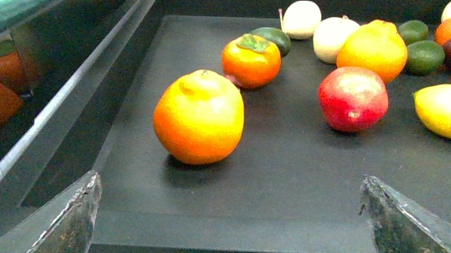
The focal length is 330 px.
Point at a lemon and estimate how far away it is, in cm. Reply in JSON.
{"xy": [441, 112], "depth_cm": 37.7}
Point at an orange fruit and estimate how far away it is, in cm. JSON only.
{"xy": [199, 117], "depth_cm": 30.8}
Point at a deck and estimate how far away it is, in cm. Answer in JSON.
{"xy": [283, 171], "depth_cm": 34.7}
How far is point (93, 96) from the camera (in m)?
0.343
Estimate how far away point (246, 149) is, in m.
0.375
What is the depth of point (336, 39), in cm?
55.5
